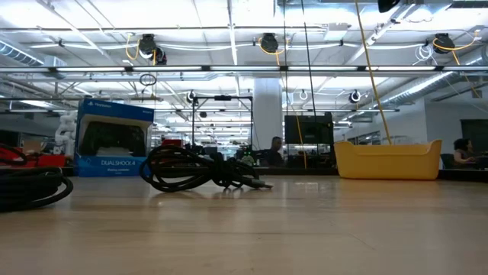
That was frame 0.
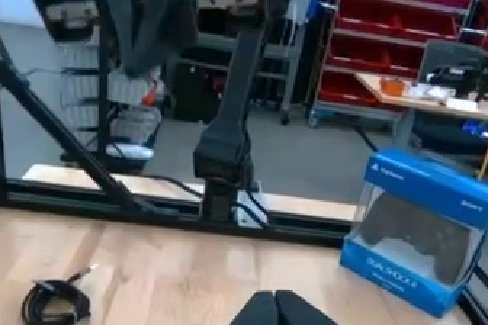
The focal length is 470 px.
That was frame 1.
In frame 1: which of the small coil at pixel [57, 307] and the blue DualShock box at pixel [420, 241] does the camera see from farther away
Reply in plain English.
The blue DualShock box is further.
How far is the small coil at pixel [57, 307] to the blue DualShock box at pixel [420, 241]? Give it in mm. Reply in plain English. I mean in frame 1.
About 486 mm.
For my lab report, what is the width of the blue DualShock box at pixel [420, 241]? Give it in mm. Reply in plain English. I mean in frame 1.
Just about 172 mm.
